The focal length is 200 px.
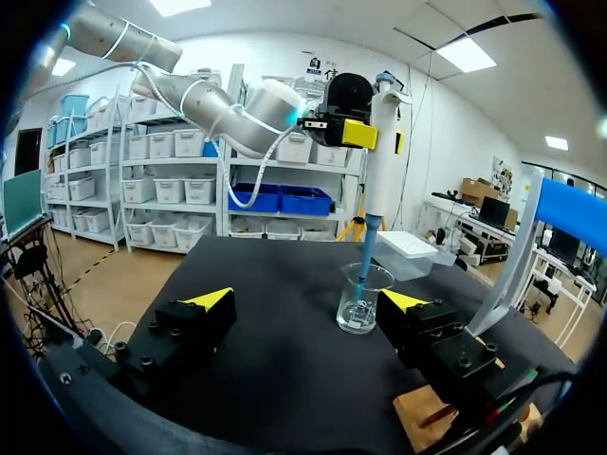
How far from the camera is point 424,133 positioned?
7.139 ft

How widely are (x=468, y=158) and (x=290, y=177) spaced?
114.68 inches

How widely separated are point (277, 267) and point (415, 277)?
0.976 feet

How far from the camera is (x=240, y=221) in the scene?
1.875 m

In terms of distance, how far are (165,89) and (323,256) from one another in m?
0.561

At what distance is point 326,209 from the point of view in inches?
65.33

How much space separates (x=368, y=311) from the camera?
8.51 inches

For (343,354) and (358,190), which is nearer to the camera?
(343,354)

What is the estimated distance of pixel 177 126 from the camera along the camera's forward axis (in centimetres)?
164.2

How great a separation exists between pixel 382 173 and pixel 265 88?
30.5 centimetres

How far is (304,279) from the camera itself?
35.8cm

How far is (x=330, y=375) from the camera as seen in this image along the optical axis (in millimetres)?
169

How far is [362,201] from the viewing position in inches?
64.34

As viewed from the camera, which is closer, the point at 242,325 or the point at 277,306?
the point at 242,325

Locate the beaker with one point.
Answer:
(363, 298)

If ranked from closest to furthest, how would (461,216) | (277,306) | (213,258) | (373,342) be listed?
(373,342), (277,306), (213,258), (461,216)

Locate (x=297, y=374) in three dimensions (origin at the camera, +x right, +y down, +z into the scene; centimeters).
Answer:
(-1.1, 16.3, 16.8)

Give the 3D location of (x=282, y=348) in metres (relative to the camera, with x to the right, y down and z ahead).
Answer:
(-0.030, 0.150, 0.203)
